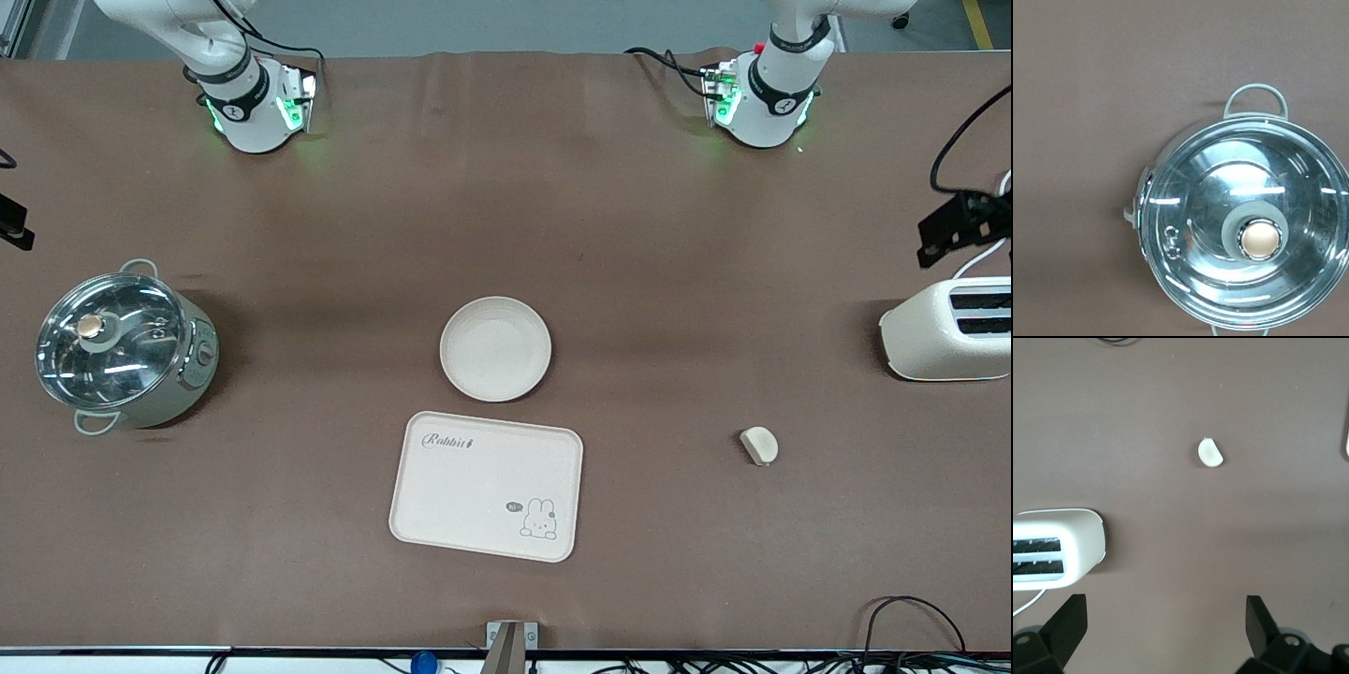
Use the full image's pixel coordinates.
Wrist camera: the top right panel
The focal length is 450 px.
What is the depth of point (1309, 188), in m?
0.553
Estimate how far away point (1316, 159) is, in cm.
50.9
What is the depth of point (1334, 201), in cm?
52.9
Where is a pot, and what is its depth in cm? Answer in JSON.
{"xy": [1246, 230], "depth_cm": 45.1}
